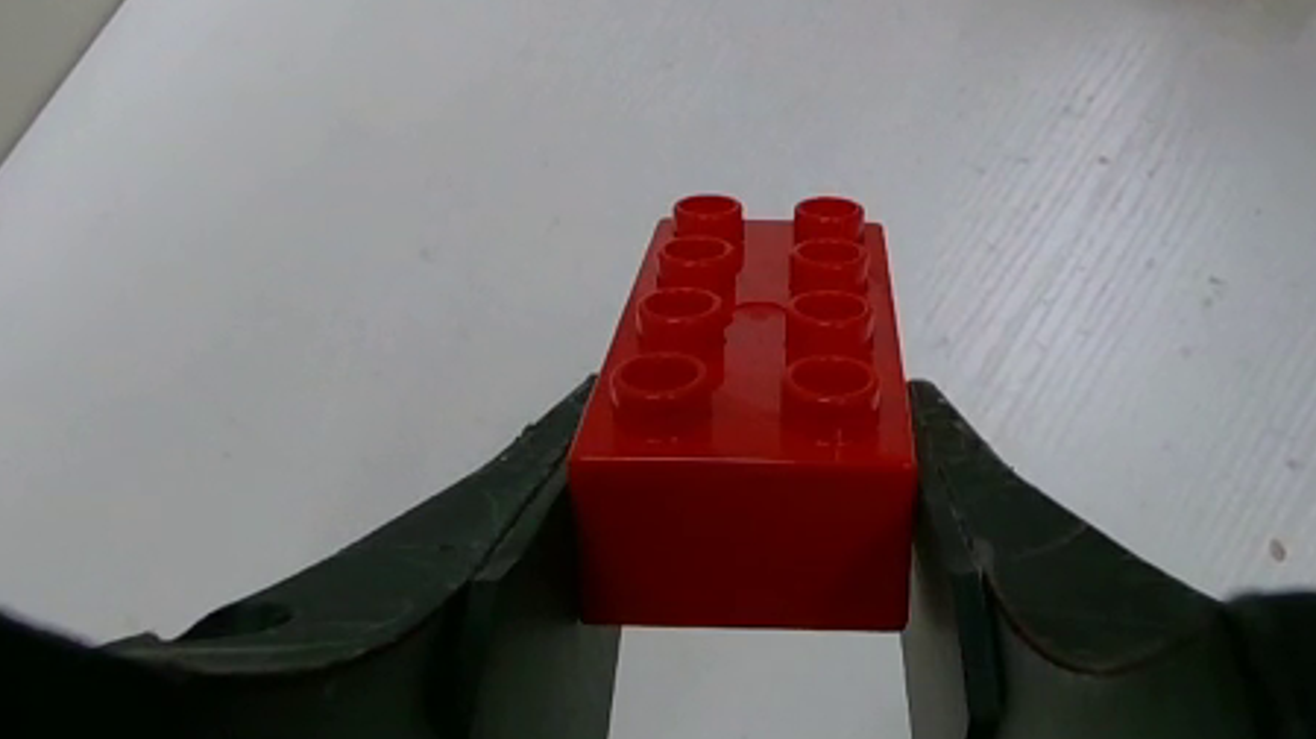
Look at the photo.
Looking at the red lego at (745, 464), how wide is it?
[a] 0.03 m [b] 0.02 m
[a] 0.03 m
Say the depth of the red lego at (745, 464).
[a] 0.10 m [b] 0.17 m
[a] 0.10 m
